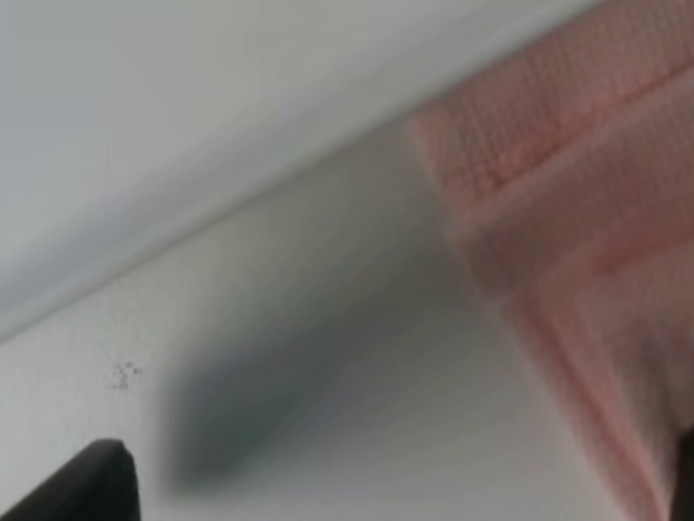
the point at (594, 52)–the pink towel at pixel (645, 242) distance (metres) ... 0.03
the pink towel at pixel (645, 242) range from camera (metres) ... 0.12
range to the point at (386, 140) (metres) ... 0.12
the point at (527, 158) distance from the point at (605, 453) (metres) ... 0.04
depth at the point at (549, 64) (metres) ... 0.11
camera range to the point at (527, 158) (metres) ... 0.12
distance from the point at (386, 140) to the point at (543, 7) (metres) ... 0.03
